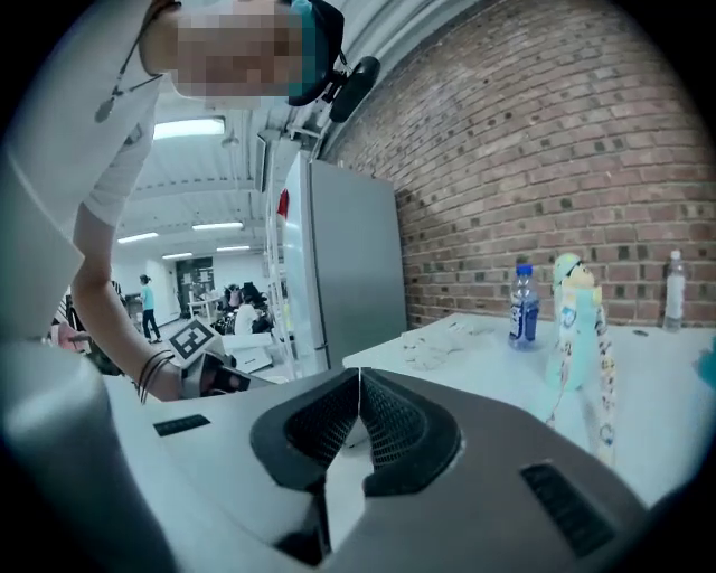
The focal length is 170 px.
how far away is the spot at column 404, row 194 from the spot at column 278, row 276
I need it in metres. 0.947 metres
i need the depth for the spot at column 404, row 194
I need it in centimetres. 90.4 centimetres
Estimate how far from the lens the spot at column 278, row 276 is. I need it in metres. 1.063 metres
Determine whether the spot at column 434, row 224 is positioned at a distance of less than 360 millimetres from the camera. No
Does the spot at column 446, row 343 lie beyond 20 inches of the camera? No
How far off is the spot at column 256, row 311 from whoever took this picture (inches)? 113.7 inches
